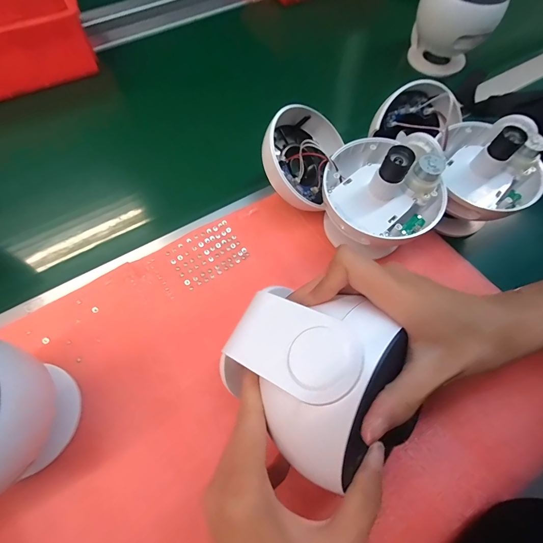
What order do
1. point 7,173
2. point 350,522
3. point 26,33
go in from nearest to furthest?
point 350,522
point 26,33
point 7,173

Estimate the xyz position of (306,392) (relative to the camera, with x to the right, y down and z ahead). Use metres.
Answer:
(0.018, 0.061, 0.149)

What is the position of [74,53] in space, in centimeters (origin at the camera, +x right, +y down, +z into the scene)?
(-30.1, -33.4, 45.7)

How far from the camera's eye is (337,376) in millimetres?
145

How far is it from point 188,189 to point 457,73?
0.719m

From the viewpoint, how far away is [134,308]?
0.313 metres

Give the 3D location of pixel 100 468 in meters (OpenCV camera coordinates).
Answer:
(-0.150, 0.173, 0.262)

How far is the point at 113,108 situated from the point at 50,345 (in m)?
0.565

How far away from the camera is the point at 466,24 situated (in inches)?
16.29

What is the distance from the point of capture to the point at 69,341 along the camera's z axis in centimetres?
30.0

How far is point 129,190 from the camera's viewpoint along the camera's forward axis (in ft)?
2.371

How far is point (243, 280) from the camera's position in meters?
0.329

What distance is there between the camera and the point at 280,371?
6.39 inches

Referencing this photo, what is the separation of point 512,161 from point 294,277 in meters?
0.254

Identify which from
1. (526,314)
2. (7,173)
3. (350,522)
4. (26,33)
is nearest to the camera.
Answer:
(350,522)

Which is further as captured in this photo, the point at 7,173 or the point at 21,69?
the point at 7,173

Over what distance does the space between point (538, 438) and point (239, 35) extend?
89.2 cm

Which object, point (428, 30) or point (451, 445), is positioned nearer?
point (451, 445)

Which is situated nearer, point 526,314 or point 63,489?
point 526,314

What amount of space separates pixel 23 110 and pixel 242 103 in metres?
0.488

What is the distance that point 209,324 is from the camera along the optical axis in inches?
12.11

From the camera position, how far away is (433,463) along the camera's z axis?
0.260 meters

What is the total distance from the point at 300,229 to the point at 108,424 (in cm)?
27.7
